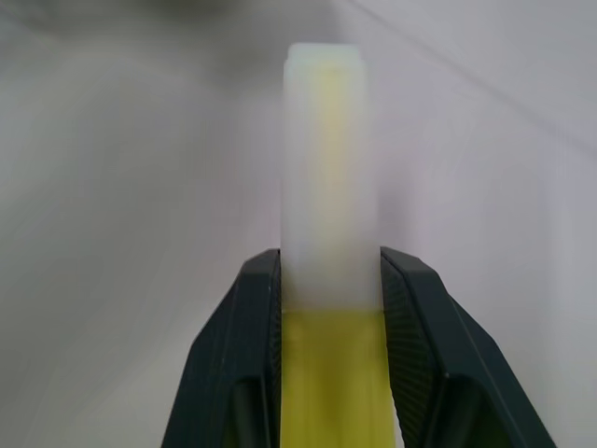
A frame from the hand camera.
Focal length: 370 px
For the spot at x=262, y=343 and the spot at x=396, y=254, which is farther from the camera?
The spot at x=396, y=254

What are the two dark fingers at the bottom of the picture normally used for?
They are used to grip and hold objects.

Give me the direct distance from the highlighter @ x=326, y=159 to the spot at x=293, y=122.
1.4 centimetres

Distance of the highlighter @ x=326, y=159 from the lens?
9.2 centimetres

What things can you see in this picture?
A yellow and whitish pen-like object, two dark gripper fingers, a pale surface, and a blurry dark shape at the top left.

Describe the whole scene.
Two dark gripper fingers sit on either side of an upright, pen-like object with a yellow lower part and a translucent whitish upper part. Behind it is a plain, pale grey surface with a faint diagonal line at the upper right. A dark, out-of-focus shape is at the top left.

